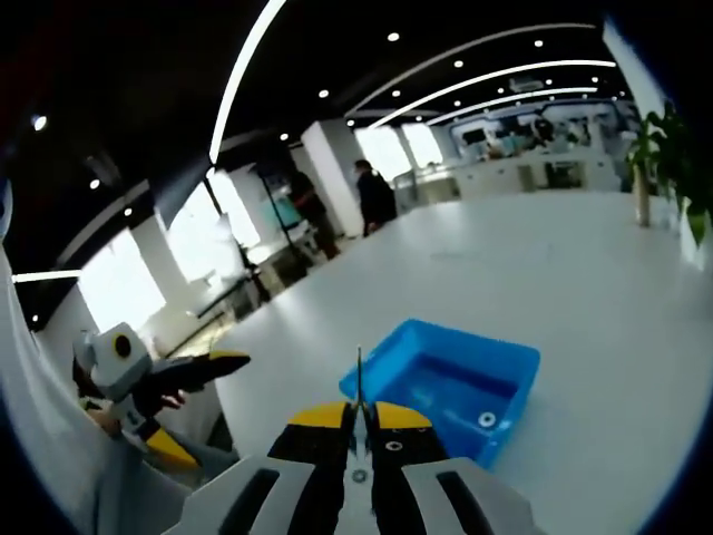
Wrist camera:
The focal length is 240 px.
Operator: What depth would a depth sensor at the camera report for the container located at (x=446, y=385), in inches? Just the number.
Robot: 9.2
Operator: How far is the surface at (x=347, y=425) beyond the surface at (x=407, y=447) as seen from the camera, in inches? Just the number.
Robot: 0.8
Operator: How do the surface at (x=221, y=347) and the surface at (x=213, y=333) compare, which is closer to the camera?
Robot: surface at (x=221, y=347)
Operator: Is the surface at (x=241, y=354) more distant from the camera than 20 in? Reply YES or NO.
Robot: NO
Operator: Which of these two is further from the camera: the surface at (x=526, y=192), the surface at (x=427, y=145)?
Robot: surface at (x=427, y=145)
Operator: What's the spatial distance between the surface at (x=221, y=347) and the container located at (x=446, y=385), in inches? Just the number.
Robot: 24.6
